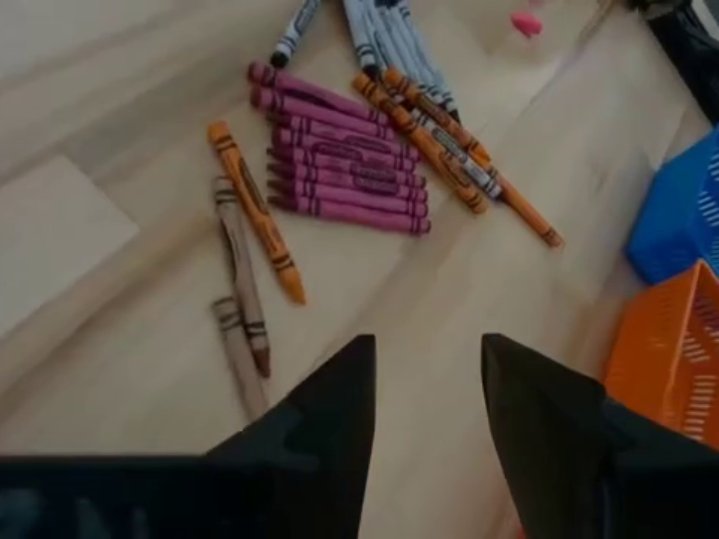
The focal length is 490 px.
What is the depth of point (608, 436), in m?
0.062
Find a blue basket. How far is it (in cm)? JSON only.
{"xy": [710, 217], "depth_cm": 46.3}
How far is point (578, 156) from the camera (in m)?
0.388
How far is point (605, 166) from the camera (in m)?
0.407
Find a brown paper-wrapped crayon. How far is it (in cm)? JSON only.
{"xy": [225, 307], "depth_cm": 20.8}
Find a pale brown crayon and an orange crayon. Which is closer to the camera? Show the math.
Pale brown crayon: at (225, 195), depth ≈ 21.9 cm
Orange crayon: at (444, 162), depth ≈ 29.3 cm
Compare the depths: 21.9 < 29.3
Closer to the camera: pale brown crayon
